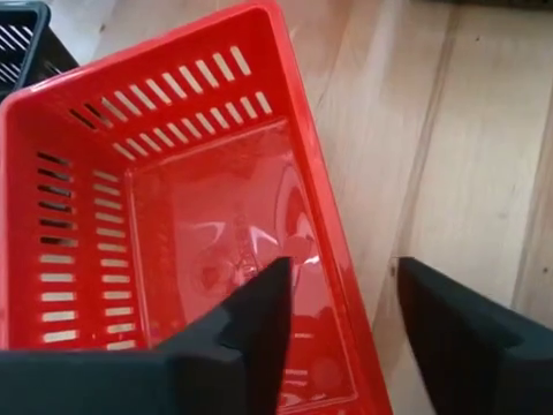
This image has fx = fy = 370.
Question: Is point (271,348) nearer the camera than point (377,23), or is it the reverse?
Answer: point (271,348)

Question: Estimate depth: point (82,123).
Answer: ~0.165 m

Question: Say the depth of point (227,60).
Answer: ~0.147 m

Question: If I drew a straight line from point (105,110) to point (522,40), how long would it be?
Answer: ~0.185 m

